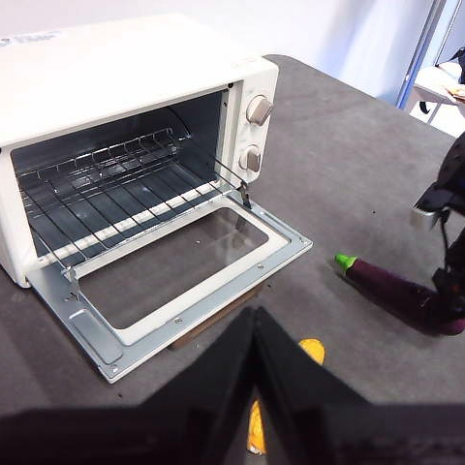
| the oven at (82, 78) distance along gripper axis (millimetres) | 377 |
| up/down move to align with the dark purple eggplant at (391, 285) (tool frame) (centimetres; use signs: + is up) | -17.7 |
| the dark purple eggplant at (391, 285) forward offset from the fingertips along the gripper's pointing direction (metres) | 0.376 |
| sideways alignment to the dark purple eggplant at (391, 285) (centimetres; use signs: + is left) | -16.8 |
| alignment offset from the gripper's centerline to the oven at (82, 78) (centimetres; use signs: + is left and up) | [17.6, 6.0] |
